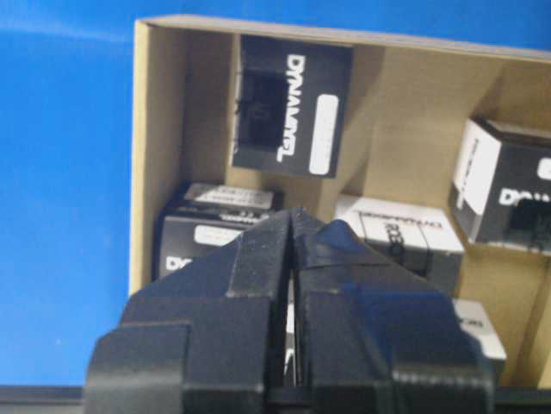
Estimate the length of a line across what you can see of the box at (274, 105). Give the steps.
True size ~ 4.6 cm
Edges: (237, 101), (343, 113)
Size in the image = sqrt((343 - 237)**2 + (113 - 101)**2) = 107 px
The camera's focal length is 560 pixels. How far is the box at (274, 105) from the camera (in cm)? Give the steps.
Distance from the camera = focal length * true size / size in the image = 560 * 4.6 / 107 = 24.1 cm
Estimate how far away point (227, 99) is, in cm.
29.1
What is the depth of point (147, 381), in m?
0.078
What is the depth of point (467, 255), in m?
0.311
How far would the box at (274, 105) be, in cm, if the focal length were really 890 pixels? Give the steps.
Distance from the camera = focal length * true size / size in the image = 890 * 4.6 / 107 = 38.3 cm
